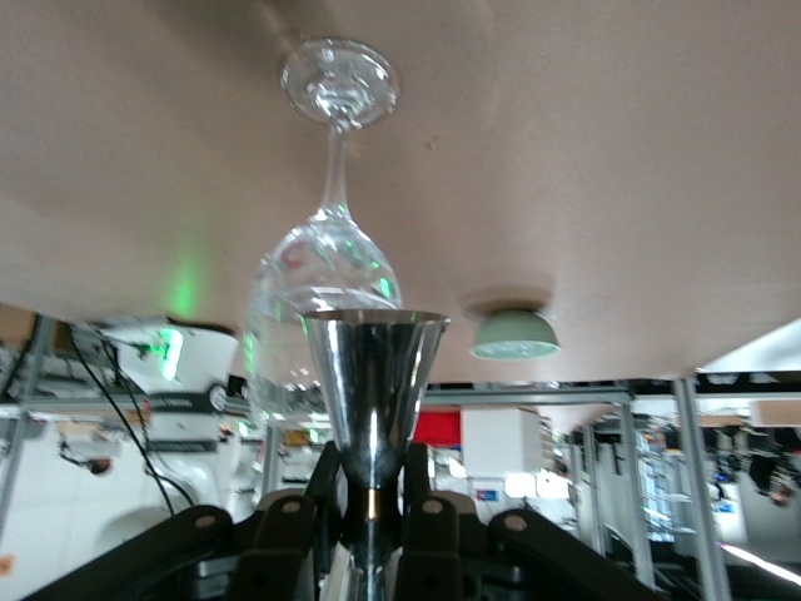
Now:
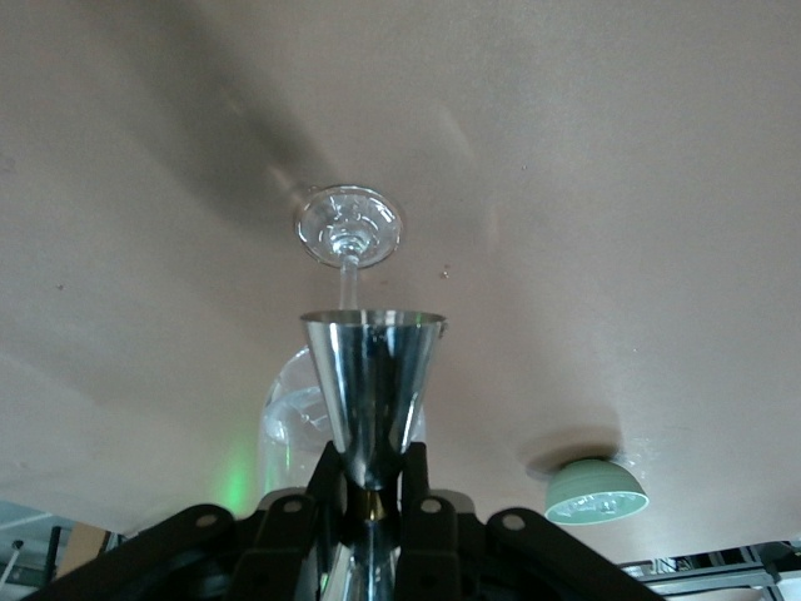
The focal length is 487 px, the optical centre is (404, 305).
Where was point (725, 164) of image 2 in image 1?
[740, 88]
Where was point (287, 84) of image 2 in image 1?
out of view
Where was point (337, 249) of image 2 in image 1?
[325, 108]
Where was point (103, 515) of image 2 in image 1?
[49, 306]
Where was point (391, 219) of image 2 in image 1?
[388, 85]
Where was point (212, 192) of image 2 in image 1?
[185, 18]
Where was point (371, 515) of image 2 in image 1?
moved
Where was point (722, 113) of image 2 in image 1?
[763, 36]
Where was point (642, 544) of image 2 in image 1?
[541, 371]
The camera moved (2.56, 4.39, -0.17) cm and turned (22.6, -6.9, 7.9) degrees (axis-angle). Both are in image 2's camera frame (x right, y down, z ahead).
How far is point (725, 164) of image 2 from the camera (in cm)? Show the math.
Match in image 1: (740, 88)
Lens distortion: small
Corrected for the turn = (740, 88) rotated by (-22.6, 6.9, -7.9) degrees = (770, 238)
Shift in y = 238 - 164 = 74 px
Pixels from centre = 238 - 305 = -67 px
Depth = (focal length · move down - pixels from centre · move ahead) / shift = (487 · 4.39 - (-67) · (-0.17)) / 74 = (2137.93 - 11.39) / 74 = 2126.54 / 74 = 28.7 cm
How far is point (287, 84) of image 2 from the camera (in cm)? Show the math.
Match in image 1: out of view, so can't triangulate
Depth by eye ≈ 24.4 cm
